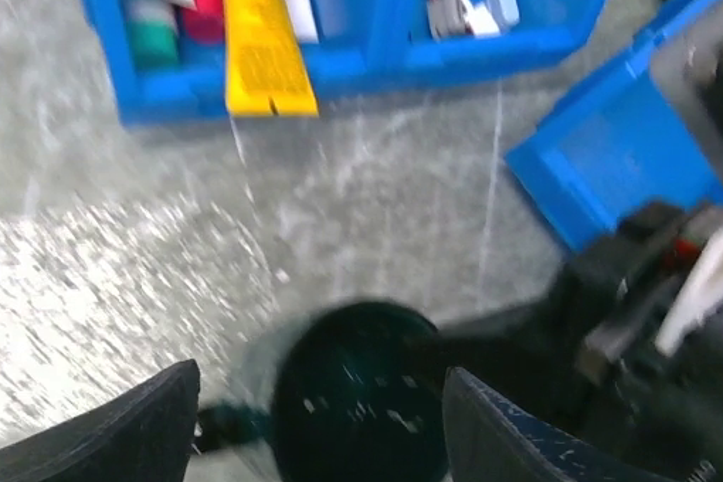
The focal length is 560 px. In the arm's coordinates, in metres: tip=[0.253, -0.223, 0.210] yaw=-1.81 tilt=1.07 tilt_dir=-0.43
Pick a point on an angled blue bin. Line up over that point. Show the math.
Angled blue bin: pixel (377, 46)
Where the gripper would land: (230, 387)
Offset right in the picture ≈ 0.065 m
Offset up in the picture ≈ 0.192 m
Picture right, in the arm's axes = (cos(yaw), sin(yaw)) = (cos(-1.81), sin(-1.81)) = (-0.237, -0.972)
Picture up, in the arm's axes = (-sin(yaw), cos(yaw)) = (0.972, -0.237)
Move = offset right · picture right + offset up · picture up = 0.065 · (-0.237, -0.972) + 0.192 · (0.972, -0.237) = (0.171, -0.109) m
Target = tip + move = (0.253, -0.223) + (0.171, -0.109) = (0.424, -0.332) m
Distance to move = √(0.171² + (-0.109)²) = 0.203 m
Already lined up (within 0.02 m)? 0.203 ≥ 0.02, so no
